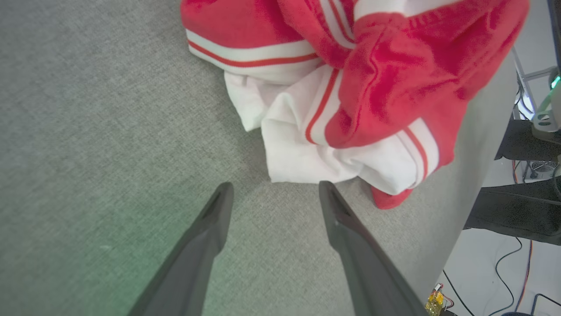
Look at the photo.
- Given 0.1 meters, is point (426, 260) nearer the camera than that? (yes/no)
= no
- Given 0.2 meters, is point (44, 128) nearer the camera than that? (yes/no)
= yes
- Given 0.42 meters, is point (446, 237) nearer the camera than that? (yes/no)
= yes
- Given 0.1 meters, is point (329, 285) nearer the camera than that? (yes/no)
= no
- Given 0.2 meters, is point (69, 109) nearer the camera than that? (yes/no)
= yes
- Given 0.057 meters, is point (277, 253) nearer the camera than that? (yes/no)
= no
